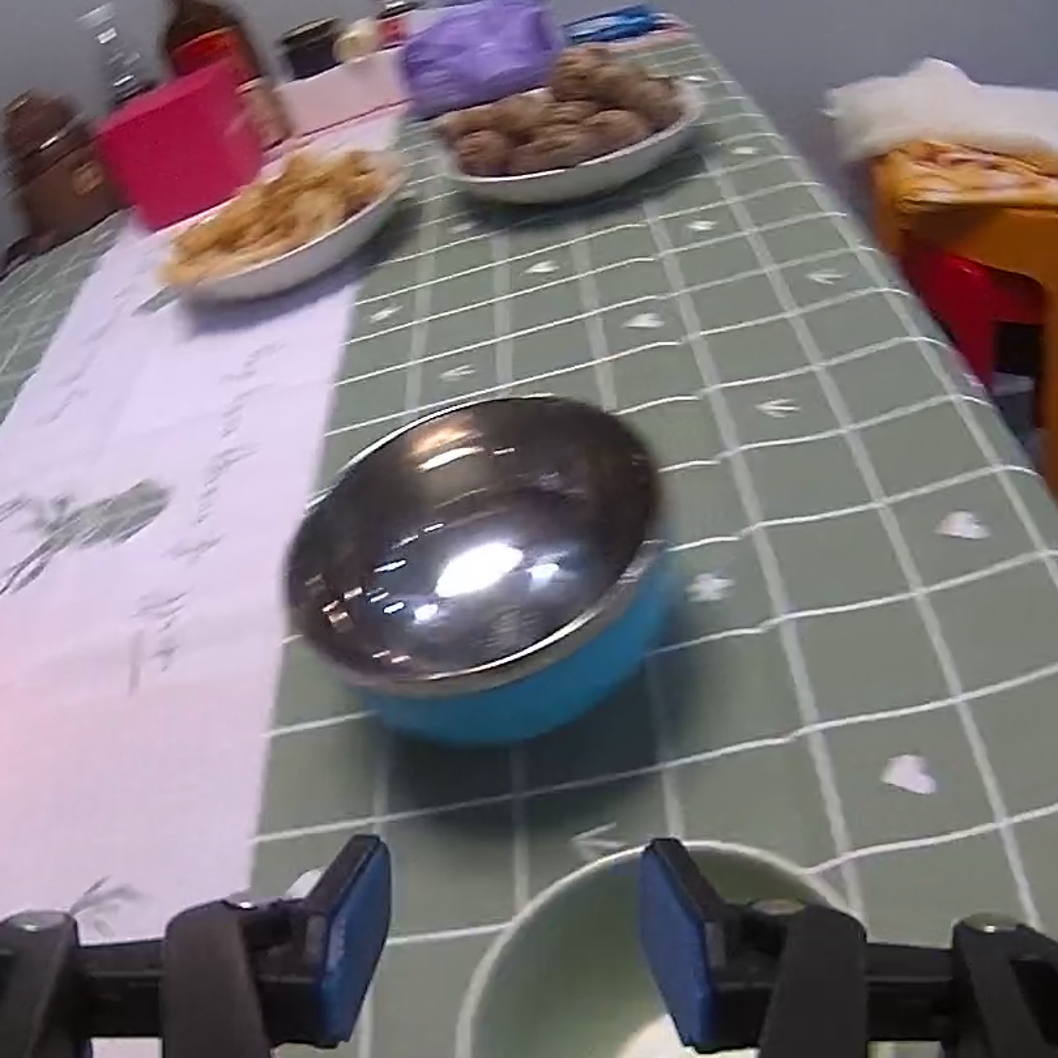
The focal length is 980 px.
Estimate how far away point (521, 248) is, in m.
0.589
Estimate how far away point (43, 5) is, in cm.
86.0
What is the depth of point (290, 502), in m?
0.473
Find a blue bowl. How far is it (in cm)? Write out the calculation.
Position in the image: (485, 580)
Endpoints: (360, 694), (634, 435)
Span in pixels = sqrt((634 - 360)**2 + (694 - 435)**2) = 377 px
True span ~ 12.3 cm
Depth = focal length * true span / span in pixels = 980 * 12.3 / 377 = 32.0 cm
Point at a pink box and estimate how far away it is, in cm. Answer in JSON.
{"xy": [180, 150], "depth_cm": 80.4}
